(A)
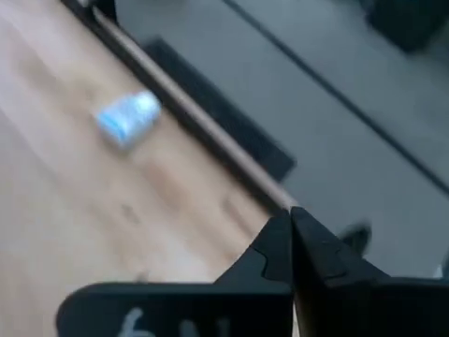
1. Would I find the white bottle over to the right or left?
Left
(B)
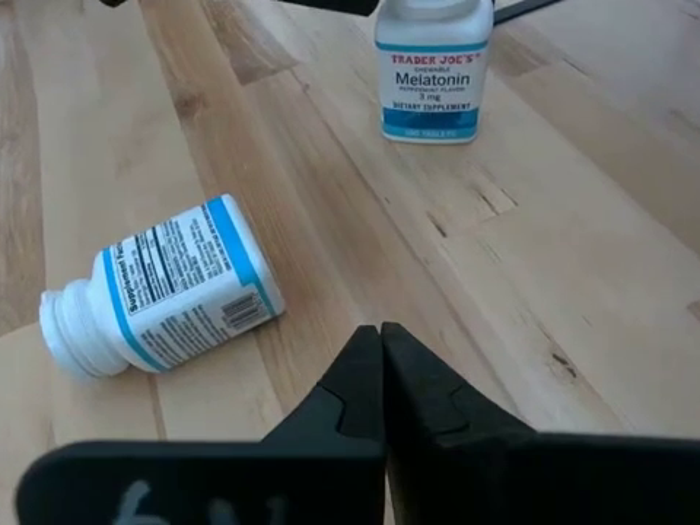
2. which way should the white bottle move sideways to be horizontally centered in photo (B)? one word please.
Right
